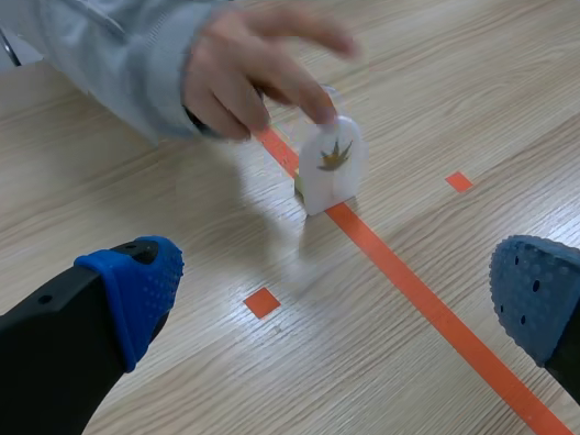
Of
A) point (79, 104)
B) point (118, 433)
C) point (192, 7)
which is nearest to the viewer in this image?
point (118, 433)

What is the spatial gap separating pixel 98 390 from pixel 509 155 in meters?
0.434

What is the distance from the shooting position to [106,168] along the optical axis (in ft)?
1.308

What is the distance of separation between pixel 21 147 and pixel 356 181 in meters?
0.314

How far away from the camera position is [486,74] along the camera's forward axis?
505 millimetres

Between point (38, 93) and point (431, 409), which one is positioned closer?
point (431, 409)

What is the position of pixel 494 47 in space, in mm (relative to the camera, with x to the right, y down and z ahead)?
(257, -213, 540)

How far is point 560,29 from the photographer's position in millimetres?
572

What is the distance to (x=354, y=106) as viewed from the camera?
462 mm

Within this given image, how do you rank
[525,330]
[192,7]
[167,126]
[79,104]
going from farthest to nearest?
[79,104] > [167,126] > [192,7] > [525,330]

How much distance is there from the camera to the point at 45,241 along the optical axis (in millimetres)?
350

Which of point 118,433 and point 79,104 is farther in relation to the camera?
point 79,104

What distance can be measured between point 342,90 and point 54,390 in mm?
447

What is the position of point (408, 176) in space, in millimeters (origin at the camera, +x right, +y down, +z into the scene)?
(110, -38, 402)

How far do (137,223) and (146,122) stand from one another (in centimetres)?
8.6

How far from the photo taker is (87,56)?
1.072 ft

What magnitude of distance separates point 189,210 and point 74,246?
9.5cm

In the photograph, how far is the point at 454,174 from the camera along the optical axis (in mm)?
406

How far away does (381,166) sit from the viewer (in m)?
0.410

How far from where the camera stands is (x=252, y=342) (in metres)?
0.301

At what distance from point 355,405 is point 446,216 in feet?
0.604

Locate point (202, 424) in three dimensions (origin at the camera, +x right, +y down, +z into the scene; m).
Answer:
(-0.055, 0.132, 0.268)

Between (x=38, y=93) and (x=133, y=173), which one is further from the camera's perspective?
(x=38, y=93)
